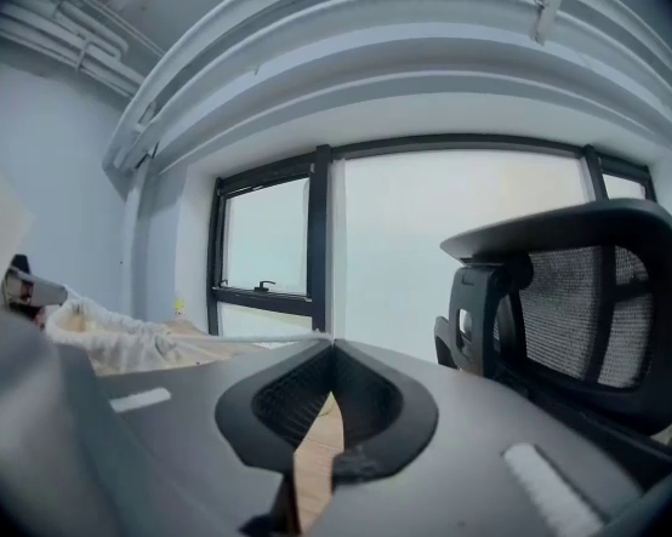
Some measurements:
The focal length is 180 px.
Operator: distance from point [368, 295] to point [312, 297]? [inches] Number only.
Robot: 11.2
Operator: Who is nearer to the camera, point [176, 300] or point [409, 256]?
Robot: point [409, 256]
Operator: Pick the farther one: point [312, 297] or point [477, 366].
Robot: point [312, 297]
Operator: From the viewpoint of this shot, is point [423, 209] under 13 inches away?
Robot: no
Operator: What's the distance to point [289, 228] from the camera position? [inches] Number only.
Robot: 41.9
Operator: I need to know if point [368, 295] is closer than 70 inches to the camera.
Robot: yes
